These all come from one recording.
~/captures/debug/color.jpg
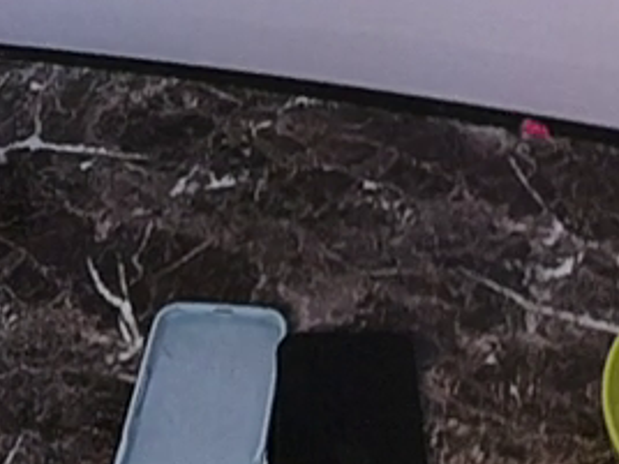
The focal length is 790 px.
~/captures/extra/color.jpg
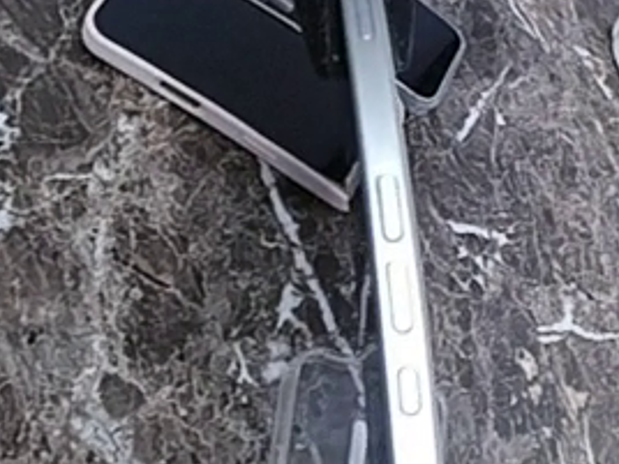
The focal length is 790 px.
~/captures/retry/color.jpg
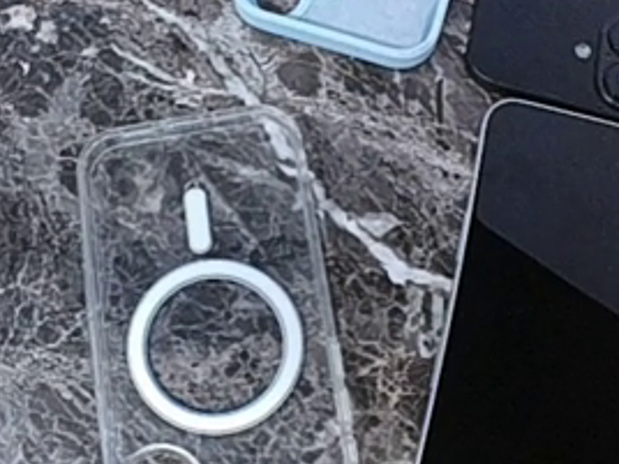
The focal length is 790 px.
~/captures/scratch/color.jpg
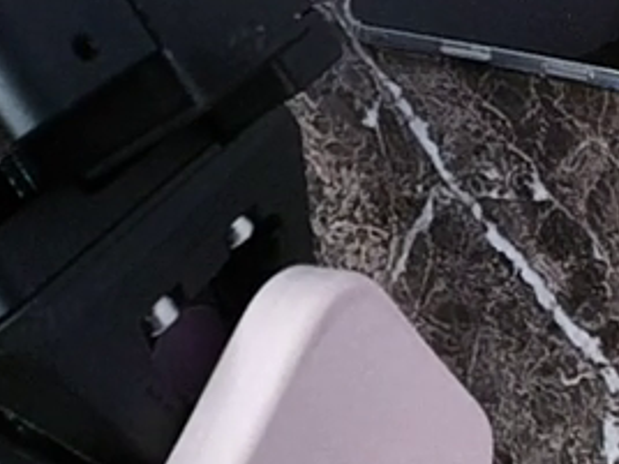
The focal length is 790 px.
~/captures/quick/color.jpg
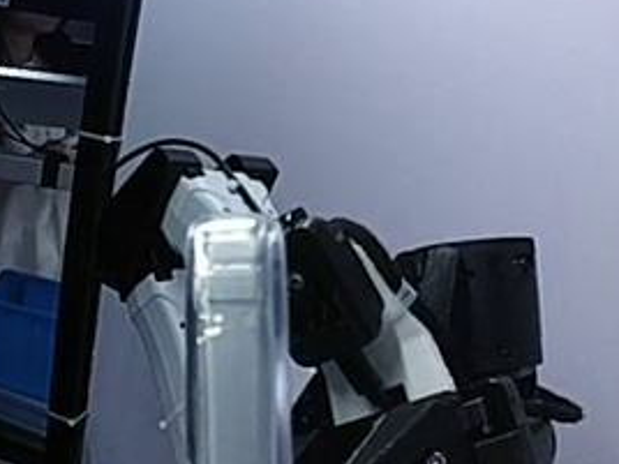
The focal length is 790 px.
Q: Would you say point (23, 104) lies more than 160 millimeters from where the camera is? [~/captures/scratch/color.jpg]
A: no
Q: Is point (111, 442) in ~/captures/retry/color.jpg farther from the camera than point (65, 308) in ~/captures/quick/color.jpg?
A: no
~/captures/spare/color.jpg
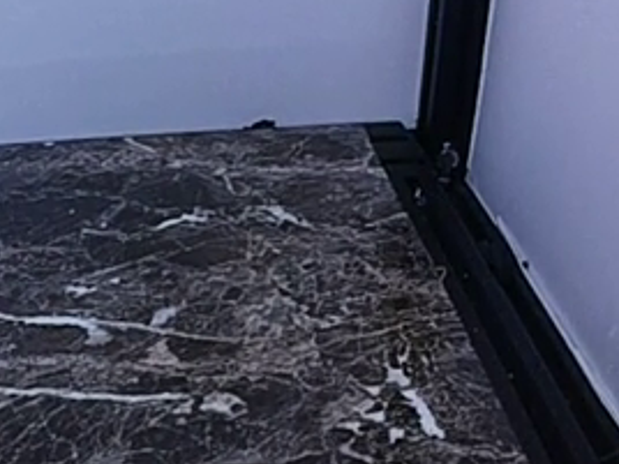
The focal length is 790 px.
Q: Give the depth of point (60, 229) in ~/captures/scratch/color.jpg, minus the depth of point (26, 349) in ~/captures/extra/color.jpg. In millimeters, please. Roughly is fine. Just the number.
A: -173
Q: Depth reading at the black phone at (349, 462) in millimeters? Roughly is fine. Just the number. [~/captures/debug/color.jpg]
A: 370
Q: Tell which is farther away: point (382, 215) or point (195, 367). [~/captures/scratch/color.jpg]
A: point (382, 215)
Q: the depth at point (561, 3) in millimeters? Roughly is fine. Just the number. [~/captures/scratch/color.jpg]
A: 298
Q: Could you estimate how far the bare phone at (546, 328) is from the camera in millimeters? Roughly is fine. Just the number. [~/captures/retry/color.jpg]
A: 242
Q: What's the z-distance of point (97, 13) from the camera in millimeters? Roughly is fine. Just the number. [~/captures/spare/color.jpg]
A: 451
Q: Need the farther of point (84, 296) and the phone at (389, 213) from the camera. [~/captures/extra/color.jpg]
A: point (84, 296)
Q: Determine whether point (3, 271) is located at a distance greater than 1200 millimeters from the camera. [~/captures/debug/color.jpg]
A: no
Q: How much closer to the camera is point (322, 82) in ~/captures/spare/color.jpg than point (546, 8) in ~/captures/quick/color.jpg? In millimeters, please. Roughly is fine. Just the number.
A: 112
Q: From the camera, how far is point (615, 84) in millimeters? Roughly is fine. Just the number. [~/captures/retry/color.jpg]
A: 259
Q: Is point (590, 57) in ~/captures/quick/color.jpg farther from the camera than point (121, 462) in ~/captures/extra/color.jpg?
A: yes
